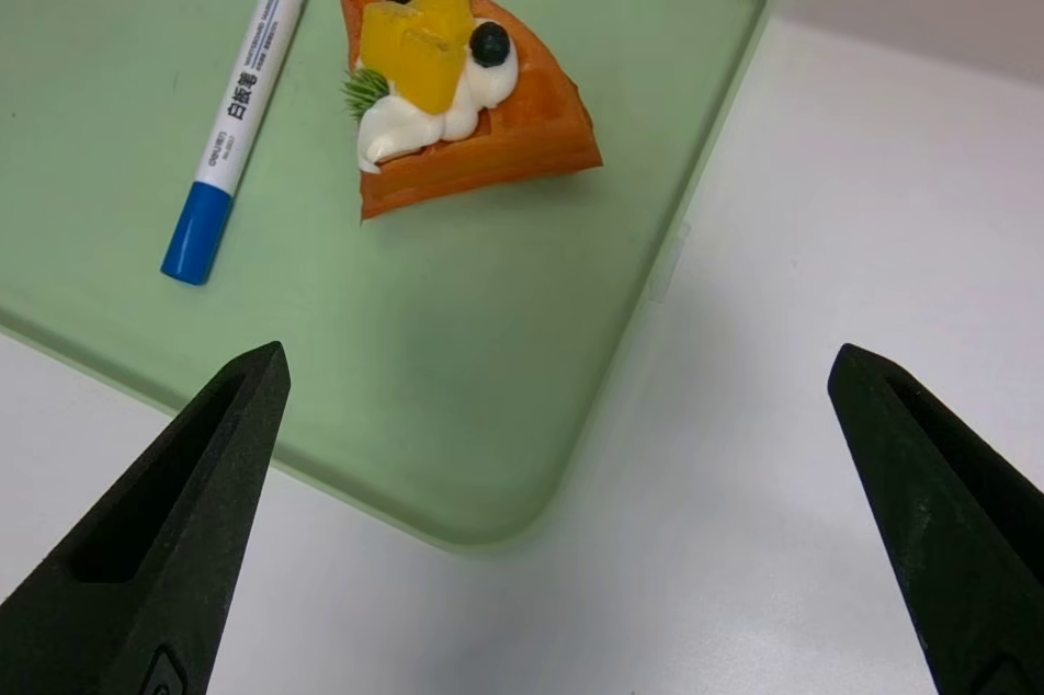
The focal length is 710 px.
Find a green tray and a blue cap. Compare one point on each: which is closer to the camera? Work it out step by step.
Green tray: at (3, 135), depth ≈ 31.4 cm
Blue cap: at (194, 242), depth ≈ 27.5 cm
Depths: 27.5 < 31.4
Closer to the camera: blue cap
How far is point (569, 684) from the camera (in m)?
0.242
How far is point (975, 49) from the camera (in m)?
0.247
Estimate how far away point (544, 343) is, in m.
0.258
